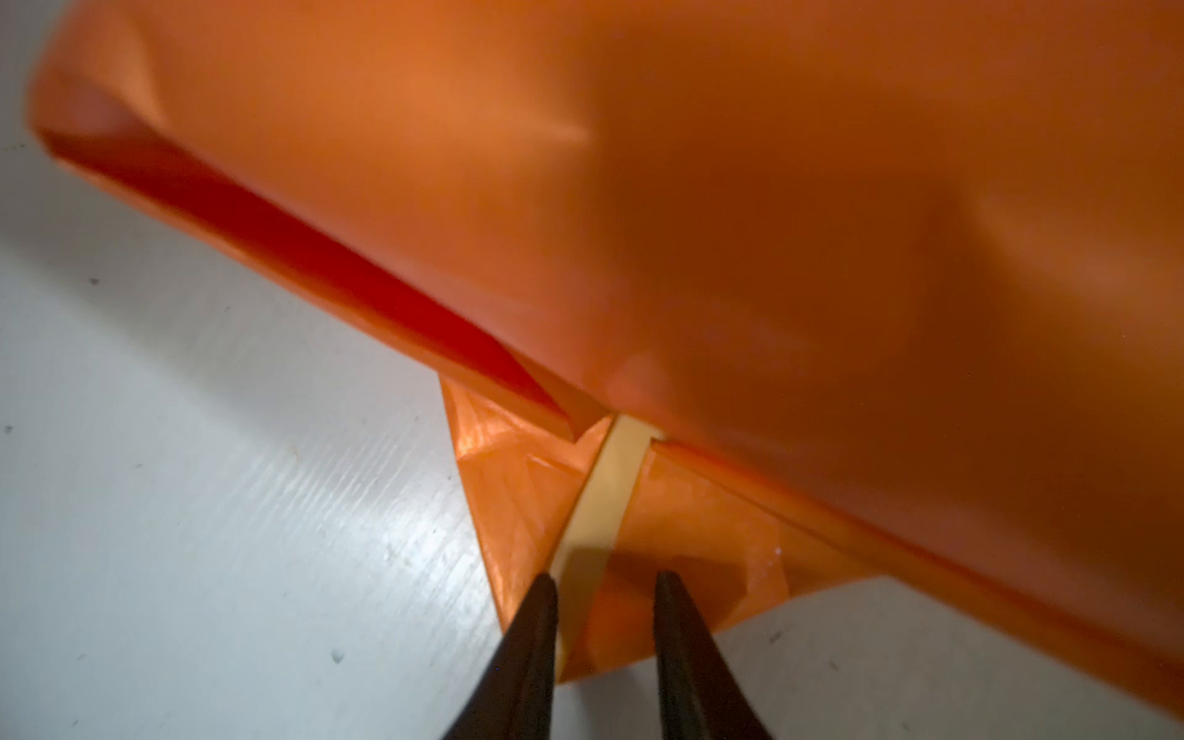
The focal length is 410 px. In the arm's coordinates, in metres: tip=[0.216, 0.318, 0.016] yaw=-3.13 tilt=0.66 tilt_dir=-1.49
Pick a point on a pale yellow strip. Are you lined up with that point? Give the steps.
Pale yellow strip: at (604, 486)
Spot straight below the gripper: (602, 591)
Error right in the image ≈ 0.001 m
Error up in the image ≈ 0.022 m
Image right, in the arm's axes = (cos(yaw), sin(yaw)) = (cos(-3.13), sin(-3.13)) = (-1.000, -0.012)
Image up, in the arm's axes = (-sin(yaw), cos(yaw)) = (0.012, -1.000)
Move = error right * image right + error up * image up = 0.001 * (-1.000, -0.012) + 0.022 * (0.012, -1.000) = (-0.001, -0.022) m
Target = tip + move = (0.216, 0.318) + (-0.001, -0.022) = (0.215, 0.296) m
Length of the move = sqrt((-0.001)^2 + (-0.022)^2) = 0.022 m
Lined up (within 0.02 m)? 0.022 >= 0.02, so no
